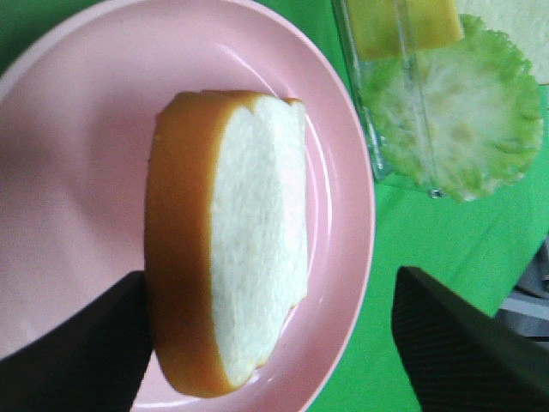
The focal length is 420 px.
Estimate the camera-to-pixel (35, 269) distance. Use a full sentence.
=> The camera sees pixel (35, 269) at a depth of 15.2 cm.
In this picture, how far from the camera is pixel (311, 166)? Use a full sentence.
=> The camera is separated from pixel (311, 166) by 24.9 cm.
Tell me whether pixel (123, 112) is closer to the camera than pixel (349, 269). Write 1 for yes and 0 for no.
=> 1
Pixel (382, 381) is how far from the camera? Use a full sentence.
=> Looking through the camera, pixel (382, 381) is about 33.0 cm away.
